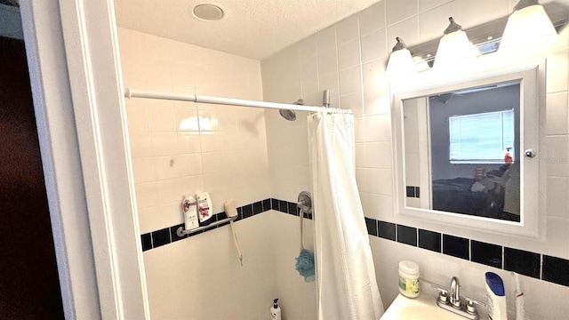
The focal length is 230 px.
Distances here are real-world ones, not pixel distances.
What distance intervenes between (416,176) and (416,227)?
0.82 ft

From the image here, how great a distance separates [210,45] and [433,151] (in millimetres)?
1470

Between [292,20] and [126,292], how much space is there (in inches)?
54.4

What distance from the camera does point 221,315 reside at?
5.24ft

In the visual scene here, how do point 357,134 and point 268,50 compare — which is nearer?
point 357,134

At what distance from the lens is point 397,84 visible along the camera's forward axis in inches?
44.1

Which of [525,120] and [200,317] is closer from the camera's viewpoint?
[525,120]

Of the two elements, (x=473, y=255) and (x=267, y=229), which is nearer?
(x=473, y=255)

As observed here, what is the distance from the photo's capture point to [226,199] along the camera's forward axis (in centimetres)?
162

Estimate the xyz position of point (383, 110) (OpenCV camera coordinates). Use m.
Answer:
(0.52, -0.26, 1.18)

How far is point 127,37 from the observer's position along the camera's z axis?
1.23 meters

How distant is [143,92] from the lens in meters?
0.75

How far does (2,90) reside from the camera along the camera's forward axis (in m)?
0.33

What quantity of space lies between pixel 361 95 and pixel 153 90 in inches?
46.9

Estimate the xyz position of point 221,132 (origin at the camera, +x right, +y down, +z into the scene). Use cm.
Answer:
(-44, -19, 160)

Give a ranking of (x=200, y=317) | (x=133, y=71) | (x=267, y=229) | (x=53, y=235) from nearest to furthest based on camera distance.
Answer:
1. (x=53, y=235)
2. (x=133, y=71)
3. (x=200, y=317)
4. (x=267, y=229)

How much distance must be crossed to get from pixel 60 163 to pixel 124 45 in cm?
122

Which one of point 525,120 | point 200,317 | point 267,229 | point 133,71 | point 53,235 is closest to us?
point 53,235

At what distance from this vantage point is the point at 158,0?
103cm

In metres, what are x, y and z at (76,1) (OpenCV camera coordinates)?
(-0.29, -0.22, 0.31)

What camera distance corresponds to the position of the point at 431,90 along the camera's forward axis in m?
1.02

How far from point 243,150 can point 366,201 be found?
942mm

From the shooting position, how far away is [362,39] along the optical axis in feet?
4.00
